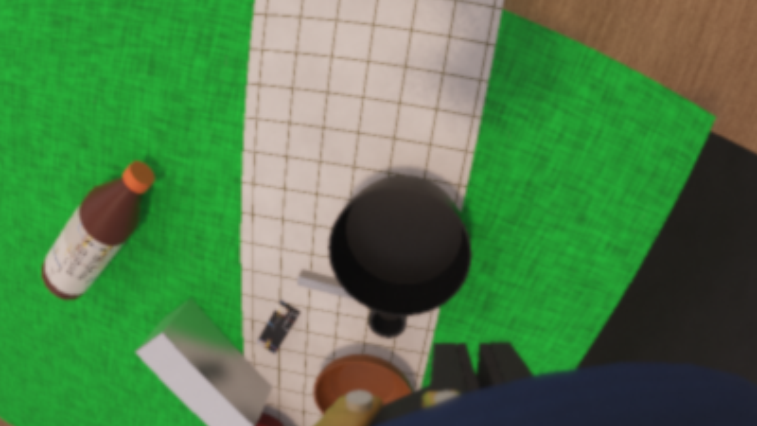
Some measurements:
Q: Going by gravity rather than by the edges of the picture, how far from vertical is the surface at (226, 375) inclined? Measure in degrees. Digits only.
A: 0
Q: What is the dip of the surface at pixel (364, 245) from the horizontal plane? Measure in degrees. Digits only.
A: 0
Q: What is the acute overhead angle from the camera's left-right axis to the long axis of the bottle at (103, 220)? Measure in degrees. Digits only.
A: 39
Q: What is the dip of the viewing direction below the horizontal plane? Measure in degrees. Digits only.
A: 67
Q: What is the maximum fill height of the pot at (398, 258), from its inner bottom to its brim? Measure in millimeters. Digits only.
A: 47
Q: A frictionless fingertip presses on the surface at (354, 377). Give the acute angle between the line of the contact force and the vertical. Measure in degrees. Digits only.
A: 0
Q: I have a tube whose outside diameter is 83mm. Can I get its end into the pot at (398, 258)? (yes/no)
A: Yes.
